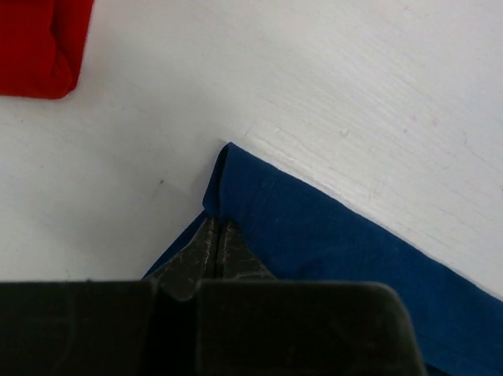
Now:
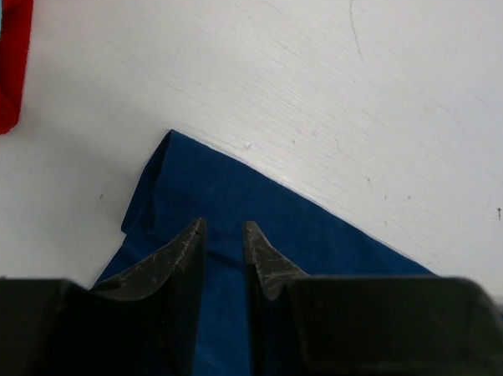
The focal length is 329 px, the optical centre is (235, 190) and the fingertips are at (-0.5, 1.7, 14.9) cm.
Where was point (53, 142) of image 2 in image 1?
[112, 113]
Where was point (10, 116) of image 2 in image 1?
[66, 77]
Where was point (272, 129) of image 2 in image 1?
[378, 113]
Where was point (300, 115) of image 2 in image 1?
[417, 97]
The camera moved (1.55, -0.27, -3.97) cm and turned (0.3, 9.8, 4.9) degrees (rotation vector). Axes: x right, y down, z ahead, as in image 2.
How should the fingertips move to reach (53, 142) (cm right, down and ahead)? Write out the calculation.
Same point in image 1: (112, 113)
Lens distortion: small
With the camera's turn undone = (112, 113) rotated by (-0.3, -9.8, -4.9) degrees = (36, 122)
Disparity in y = 122 - 142 = -20 px
Pixels from centre = 122 - 190 = -68 px
Depth = (focal length * move down - pixels from centre * move ahead) / disparity = (329 * (-0.27) - (-68) * (-3.97)) / (-20) = (-88.83 - 269.96) / (-20) = -358.79 / (-20) = 17.9 cm
Right of the camera = (x - centre x) * depth / focal length = (53 - 235) * 17.9 / 329 = -9.9 cm
Down from the camera = (y - centre y) * depth / focal length = (142 - 190) * 17.9 / 329 = -2.6 cm
Offset = (right, down, depth) - fingertips = (-9.9, -2.6, 17.9) - (-0.5, 1.7, 14.9) = (-9.4, -4.3, 3.0) cm
Between the fingers? no
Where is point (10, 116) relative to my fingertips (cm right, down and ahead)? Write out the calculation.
Same point in image 1: (66, 77)
Lens distortion: small
With the camera's turn undone = (66, 77) rotated by (-0.3, -9.8, -4.9) degrees = (-23, 85)
Disparity in x = -23 - 10 = -33 px
Pixels from centre = -23 - 235 = -258 px
Depth = (focal length * move right - pixels from centre * move ahead) / disparity = (329 * 1.55 - (-258) * (-3.97)) / (-33) = (509.95 - 1024.26) / (-33) = -514.31 / (-33) = 15.6 cm
Right of the camera: about -10.8 cm
Down from the camera: about -3.6 cm
Offset = (right, down, depth) - fingertips = (-10.8, -3.6, 15.6) - (-0.5, 1.7, 14.9) = (-10.3, -5.3, 0.7) cm
Between the fingers? no
